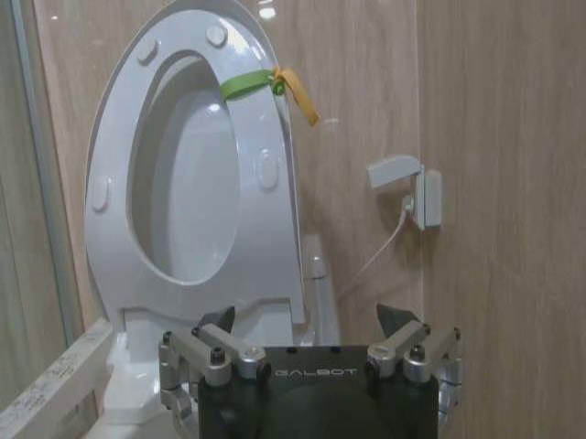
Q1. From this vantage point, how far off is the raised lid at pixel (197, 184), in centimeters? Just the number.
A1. 56.4

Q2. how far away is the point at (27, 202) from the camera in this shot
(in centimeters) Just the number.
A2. 86.5

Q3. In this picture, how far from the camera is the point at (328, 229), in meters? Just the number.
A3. 0.847

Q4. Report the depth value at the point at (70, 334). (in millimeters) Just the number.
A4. 929

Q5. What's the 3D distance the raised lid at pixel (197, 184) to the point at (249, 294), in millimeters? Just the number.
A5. 193

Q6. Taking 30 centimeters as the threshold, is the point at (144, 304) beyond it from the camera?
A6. Yes.

